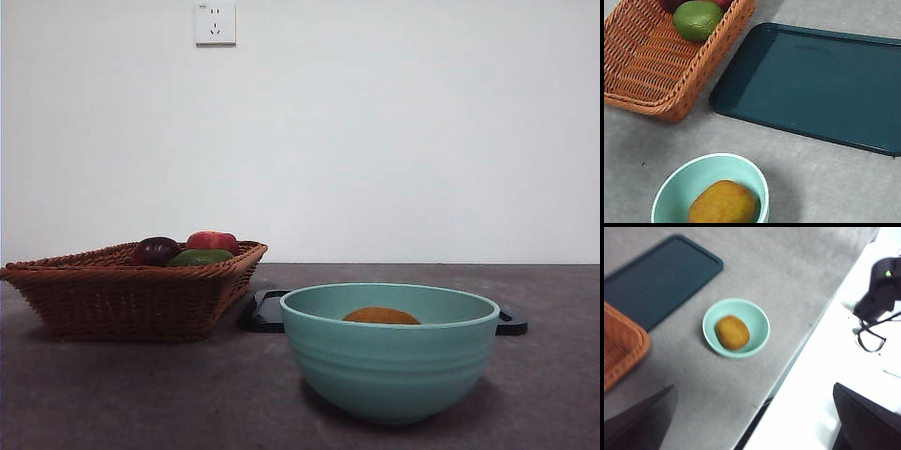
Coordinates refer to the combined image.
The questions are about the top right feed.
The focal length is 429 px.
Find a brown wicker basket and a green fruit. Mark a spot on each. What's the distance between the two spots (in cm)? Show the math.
Brown wicker basket: pixel (636, 60), depth ≈ 63.4 cm
Green fruit: pixel (699, 18), depth ≈ 57.7 cm
Difference across the image ≈ 10.9 cm
Depth difference = 63.4 - 57.7 = 5.7 cm
Distance = √(difference across the image² + depth difference²) = √(10.9² + 5.7²) = 12.3 cm
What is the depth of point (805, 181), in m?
0.471
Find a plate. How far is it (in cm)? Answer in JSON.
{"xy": [830, 84], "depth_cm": 52.9}
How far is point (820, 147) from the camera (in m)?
0.489
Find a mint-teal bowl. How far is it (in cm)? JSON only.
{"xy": [665, 218], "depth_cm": 43.4}
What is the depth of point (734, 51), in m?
0.609
